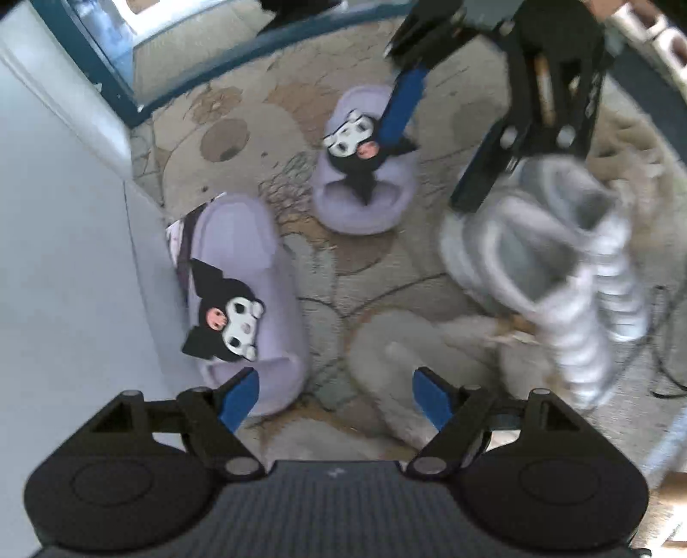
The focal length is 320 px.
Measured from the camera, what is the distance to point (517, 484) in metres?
0.05

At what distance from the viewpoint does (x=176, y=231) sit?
0.35 metres

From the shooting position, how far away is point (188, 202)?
1.190ft

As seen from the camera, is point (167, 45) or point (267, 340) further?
point (167, 45)

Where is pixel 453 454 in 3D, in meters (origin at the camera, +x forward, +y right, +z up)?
(0.061, 0.025, -0.036)

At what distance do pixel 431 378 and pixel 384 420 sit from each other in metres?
0.18

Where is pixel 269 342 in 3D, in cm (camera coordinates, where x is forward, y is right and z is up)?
(24.6, -5.6, -3.9)

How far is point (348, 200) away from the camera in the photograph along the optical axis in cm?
29.5

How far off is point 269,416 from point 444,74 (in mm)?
526

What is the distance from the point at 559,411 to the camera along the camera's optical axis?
73mm

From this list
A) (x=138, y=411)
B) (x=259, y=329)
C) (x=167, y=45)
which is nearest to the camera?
(x=138, y=411)

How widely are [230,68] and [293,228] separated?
375 mm

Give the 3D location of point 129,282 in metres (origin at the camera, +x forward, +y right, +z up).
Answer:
(0.221, -0.173, 0.009)

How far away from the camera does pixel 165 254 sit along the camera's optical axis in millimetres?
319

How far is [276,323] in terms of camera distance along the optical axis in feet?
0.82

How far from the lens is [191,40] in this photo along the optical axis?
0.58m

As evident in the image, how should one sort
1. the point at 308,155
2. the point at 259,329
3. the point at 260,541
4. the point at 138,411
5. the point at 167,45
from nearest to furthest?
the point at 260,541 → the point at 138,411 → the point at 259,329 → the point at 308,155 → the point at 167,45

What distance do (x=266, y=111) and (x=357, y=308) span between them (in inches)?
12.29

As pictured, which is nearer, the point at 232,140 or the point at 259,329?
the point at 259,329

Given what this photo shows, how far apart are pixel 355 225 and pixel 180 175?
265mm

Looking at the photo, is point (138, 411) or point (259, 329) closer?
point (138, 411)

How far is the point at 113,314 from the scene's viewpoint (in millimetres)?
184

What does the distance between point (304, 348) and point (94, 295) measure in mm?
181
